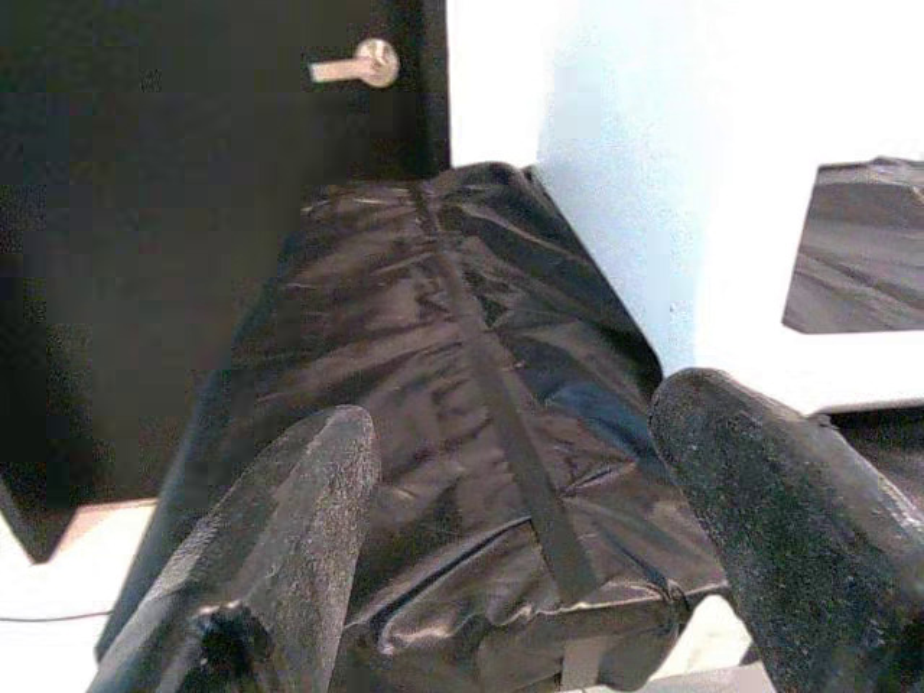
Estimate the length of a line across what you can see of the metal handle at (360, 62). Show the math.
Actual size: about 12.0 cm
Edges: (315, 62), (399, 62)
Size in pixels = 399 - 315 = 84 px
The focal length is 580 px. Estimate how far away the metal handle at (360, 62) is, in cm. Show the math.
Distance = focal length * actual size / size in pixels = 580 * 12.0 / 84 = 82.9 cm
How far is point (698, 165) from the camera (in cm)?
28.1
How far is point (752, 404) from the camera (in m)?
0.083
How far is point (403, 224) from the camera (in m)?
0.553
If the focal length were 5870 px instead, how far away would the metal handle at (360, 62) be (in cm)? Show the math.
Distance = focal length * actual size / size in pixels = 5870 * 12.0 / 84 = 838.6 cm
